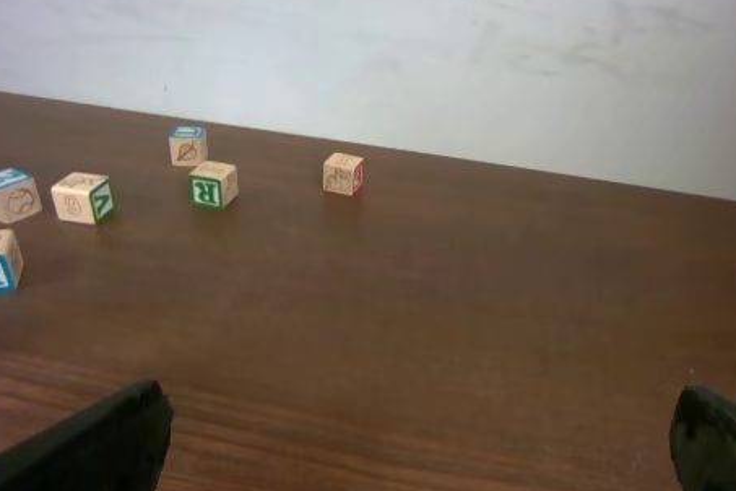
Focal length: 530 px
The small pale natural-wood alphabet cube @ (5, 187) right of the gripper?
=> No.
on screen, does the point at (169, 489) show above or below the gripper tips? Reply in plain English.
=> The point at (169, 489) appears below the gripper tips in the photo.
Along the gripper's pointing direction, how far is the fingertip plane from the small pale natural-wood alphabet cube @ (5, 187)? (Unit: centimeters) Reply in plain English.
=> The forward distance from the fingertips along the gripper's pointing direction to the small pale natural-wood alphabet cube @ (5, 187) is 30.0 cm.
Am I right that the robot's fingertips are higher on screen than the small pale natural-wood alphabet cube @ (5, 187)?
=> No.
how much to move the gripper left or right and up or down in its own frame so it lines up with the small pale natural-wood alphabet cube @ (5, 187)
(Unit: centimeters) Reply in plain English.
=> The in-plane displacement from the gripper axis to the small pale natural-wood alphabet cube @ (5, 187) amounts to 31.9 cm left and 7.5 cm down.
